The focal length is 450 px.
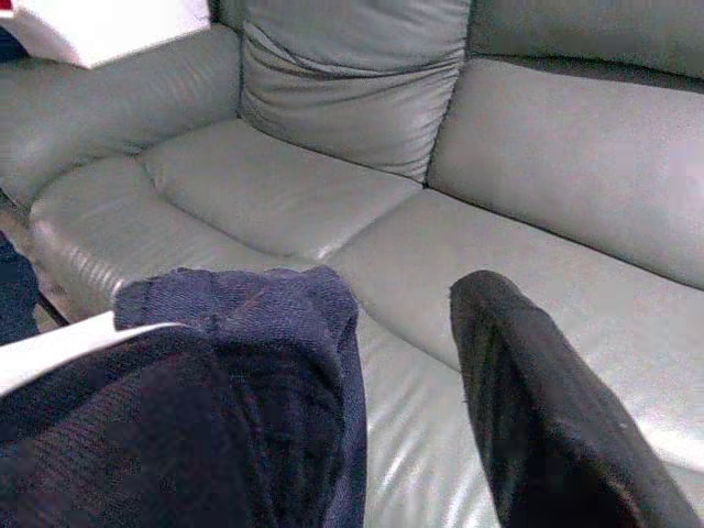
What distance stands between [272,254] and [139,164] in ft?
1.261

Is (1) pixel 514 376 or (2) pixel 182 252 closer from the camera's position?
(1) pixel 514 376

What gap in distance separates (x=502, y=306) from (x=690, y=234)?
24.00 inches

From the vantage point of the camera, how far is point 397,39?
720 mm

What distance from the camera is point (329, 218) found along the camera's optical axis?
69.9 centimetres

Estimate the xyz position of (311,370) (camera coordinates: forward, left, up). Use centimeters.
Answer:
(11.4, 1.0, -2.9)

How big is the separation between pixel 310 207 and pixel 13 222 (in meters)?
0.589

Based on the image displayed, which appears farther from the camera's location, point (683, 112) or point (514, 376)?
point (683, 112)

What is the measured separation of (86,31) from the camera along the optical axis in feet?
2.608

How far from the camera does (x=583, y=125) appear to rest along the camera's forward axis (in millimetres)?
607

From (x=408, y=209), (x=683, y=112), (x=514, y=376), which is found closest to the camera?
(x=514, y=376)

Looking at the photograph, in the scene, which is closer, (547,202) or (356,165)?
(547,202)

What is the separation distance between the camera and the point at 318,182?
776mm

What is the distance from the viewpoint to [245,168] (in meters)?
0.808

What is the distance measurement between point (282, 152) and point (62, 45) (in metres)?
0.436

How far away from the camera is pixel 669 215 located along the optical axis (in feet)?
1.809

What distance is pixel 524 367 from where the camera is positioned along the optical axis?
2.55 inches

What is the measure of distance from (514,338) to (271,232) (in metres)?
0.626

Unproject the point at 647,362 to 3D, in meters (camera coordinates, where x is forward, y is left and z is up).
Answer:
(0.477, -0.323, -0.112)

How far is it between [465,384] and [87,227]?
2.447ft

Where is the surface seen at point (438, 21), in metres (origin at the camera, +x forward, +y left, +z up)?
(0.698, -0.139, 0.378)

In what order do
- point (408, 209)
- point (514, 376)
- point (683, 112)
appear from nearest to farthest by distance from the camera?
point (514, 376)
point (683, 112)
point (408, 209)

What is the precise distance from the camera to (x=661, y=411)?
0.439m
